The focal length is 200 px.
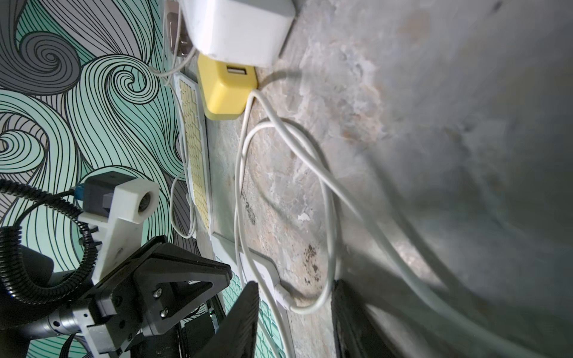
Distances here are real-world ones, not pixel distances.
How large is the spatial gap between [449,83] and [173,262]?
243mm

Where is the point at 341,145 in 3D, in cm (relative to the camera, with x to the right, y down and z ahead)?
(2.0, -1.2, 8.1)

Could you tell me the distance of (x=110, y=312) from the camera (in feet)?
0.546

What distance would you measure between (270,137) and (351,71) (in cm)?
6.6

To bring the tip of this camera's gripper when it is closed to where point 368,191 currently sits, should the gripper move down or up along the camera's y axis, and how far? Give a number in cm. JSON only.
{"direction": "up", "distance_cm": 4.6}

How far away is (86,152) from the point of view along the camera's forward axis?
510mm

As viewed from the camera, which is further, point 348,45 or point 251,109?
point 251,109

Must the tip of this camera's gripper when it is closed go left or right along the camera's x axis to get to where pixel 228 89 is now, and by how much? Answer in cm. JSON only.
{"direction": "left", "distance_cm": 3.9}

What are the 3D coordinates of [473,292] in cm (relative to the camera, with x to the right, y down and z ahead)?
(4.9, 2.9, 5.4)

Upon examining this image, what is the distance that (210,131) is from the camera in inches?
10.00

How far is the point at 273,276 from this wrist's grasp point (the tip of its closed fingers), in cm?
6.3

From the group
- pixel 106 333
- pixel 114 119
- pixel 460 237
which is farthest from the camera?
pixel 114 119

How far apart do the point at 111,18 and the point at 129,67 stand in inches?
4.11

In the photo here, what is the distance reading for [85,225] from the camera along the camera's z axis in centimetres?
18.0

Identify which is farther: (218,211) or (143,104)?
(143,104)

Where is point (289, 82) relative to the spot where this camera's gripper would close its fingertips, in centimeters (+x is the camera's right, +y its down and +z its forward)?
(-0.1, -9.5, 0.6)

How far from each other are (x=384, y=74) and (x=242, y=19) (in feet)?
0.186

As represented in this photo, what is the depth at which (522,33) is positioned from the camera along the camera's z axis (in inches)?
1.57

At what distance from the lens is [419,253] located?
0.064 metres

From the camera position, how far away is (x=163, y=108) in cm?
58.3

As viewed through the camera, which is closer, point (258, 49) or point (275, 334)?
point (258, 49)

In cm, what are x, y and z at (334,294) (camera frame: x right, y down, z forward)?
(1.9, 4.7, 8.7)

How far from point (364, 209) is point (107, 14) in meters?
0.743

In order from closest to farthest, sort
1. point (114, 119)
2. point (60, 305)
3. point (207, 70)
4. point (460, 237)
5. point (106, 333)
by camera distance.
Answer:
point (460, 237) → point (207, 70) → point (106, 333) → point (60, 305) → point (114, 119)

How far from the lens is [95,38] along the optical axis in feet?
1.604

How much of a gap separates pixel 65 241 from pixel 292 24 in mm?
749

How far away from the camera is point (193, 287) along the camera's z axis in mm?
213
